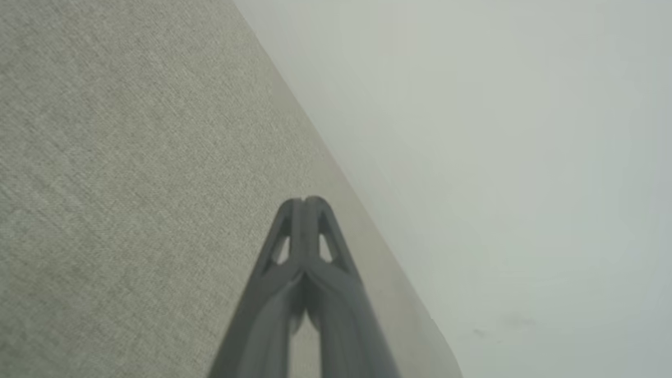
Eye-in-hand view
**If I'm looking through this camera, how far away is the spot at pixel column 228, row 108?**
29 centimetres

**Check which of the spot at pixel column 440, row 91 and the spot at pixel column 272, row 149 is farther from the camera.**
the spot at pixel column 440, row 91

**Estimate the distance from the camera to the spot at pixel column 467, row 17.**
54 centimetres

**Please tell me the depth of the spot at pixel column 605, row 188 as seen from the camera.**
69 centimetres

